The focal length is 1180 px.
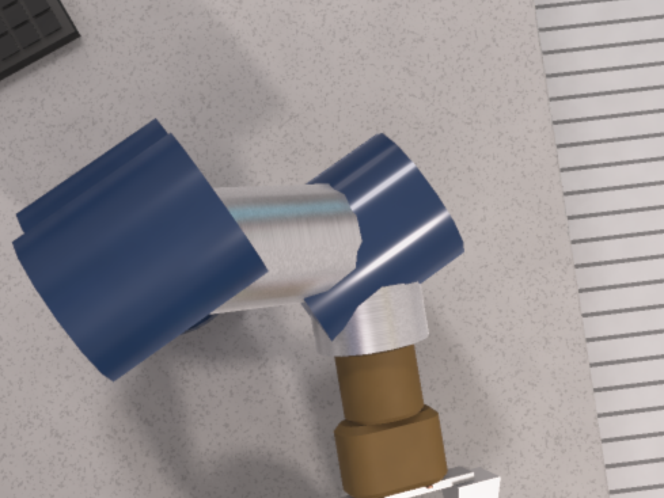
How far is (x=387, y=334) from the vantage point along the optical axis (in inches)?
29.33

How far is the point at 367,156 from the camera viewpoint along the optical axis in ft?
2.463

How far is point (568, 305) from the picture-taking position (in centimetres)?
93.8

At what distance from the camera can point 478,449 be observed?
3.031ft

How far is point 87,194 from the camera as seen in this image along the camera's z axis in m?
0.643

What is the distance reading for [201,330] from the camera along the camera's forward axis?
3.046ft

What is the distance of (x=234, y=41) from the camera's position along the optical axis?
954 millimetres

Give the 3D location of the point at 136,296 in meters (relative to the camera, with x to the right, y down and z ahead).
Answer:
(-0.102, 0.025, 0.621)

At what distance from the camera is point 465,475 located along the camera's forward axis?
0.793 m

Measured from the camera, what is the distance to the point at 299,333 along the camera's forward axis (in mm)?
930
